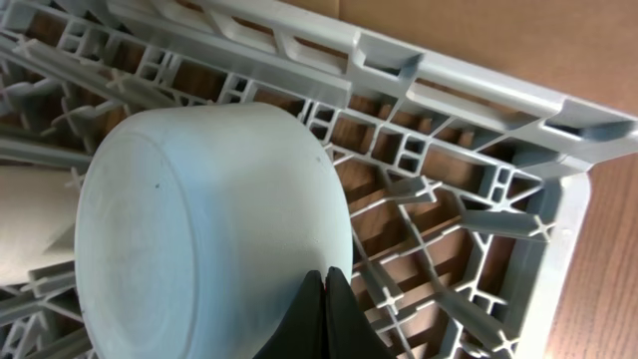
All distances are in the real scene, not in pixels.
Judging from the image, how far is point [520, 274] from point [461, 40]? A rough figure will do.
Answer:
16 centimetres
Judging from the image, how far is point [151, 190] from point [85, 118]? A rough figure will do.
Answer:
19 centimetres
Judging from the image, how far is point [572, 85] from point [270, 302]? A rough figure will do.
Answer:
25 centimetres
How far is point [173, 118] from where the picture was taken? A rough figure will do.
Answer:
11 centimetres
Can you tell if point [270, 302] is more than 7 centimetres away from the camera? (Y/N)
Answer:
Y
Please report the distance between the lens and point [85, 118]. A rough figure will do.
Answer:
24 centimetres
